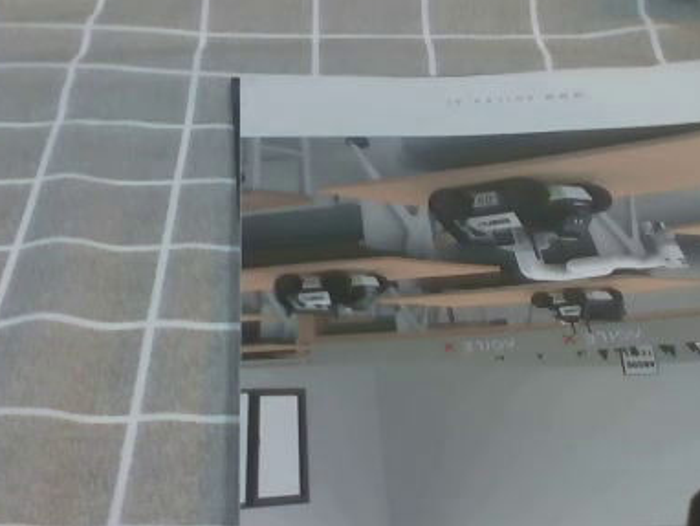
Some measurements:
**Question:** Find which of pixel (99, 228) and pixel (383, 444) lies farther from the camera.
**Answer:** Pixel (99, 228), I'd say.

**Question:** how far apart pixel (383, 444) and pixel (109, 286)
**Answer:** Around 113 millimeters, point to point.

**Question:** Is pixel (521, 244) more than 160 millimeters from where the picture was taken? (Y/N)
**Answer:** Y

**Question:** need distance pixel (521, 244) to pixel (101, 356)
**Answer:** About 132 millimeters apart.

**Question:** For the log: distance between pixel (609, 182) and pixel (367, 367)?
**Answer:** Roughly 116 millimeters.

